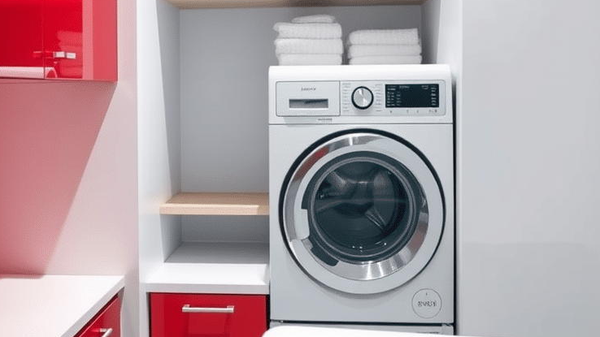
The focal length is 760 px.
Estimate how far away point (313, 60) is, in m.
2.701
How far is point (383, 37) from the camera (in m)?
2.682
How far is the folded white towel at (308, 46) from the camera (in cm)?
270.5
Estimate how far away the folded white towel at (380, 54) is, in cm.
268.0
